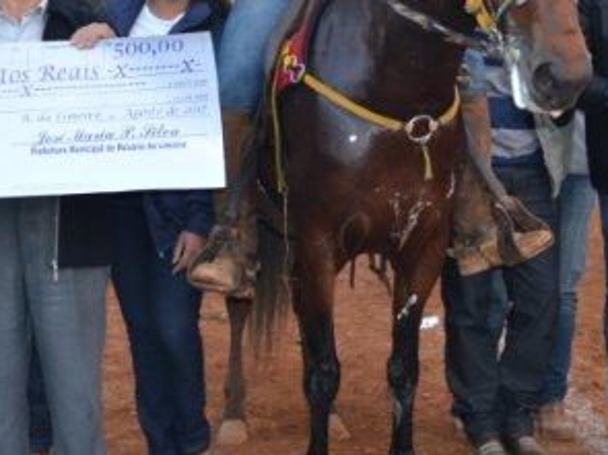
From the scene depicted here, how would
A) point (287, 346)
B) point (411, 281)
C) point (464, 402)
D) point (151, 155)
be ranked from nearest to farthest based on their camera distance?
point (151, 155), point (411, 281), point (464, 402), point (287, 346)

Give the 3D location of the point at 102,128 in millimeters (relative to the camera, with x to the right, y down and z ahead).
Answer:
(-706, -346, 3843)

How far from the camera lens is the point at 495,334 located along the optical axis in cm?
545

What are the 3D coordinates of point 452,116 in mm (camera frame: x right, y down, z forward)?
(576, -438, 4400)

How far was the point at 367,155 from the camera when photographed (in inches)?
168

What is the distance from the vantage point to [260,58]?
462 cm

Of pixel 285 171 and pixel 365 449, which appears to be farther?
pixel 365 449

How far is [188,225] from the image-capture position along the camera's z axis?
14.3 feet

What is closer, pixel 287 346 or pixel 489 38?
pixel 489 38

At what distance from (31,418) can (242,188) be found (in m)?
1.43

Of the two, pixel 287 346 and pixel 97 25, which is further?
pixel 287 346

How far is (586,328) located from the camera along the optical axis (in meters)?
8.18

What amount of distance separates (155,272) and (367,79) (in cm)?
128

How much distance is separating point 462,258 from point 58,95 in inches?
73.6

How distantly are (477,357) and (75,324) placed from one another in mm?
2209

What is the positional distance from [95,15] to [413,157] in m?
1.35

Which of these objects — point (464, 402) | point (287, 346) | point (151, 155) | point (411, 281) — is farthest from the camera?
point (287, 346)

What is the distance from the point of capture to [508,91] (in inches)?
198

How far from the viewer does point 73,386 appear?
13.1 ft

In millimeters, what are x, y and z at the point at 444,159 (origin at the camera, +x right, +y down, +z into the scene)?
(547, -270, 4432)

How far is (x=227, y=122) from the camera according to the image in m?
4.64

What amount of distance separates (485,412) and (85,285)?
229 centimetres

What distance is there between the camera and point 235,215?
15.1 feet
